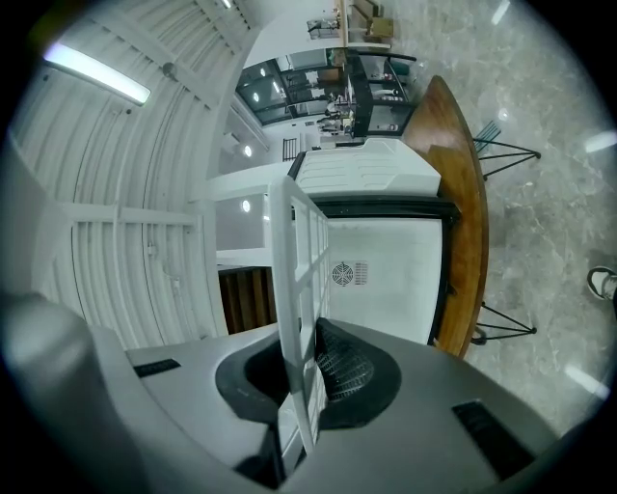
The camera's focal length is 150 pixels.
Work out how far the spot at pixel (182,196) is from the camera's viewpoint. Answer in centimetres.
around 136.3 centimetres
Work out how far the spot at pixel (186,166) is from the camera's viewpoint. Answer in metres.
around 1.343 metres
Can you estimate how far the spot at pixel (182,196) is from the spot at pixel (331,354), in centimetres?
around 211.3 centimetres
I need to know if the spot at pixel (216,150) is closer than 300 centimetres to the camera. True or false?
true
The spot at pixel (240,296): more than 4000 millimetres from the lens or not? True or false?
false
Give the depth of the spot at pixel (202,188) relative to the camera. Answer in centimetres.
around 142.8 centimetres
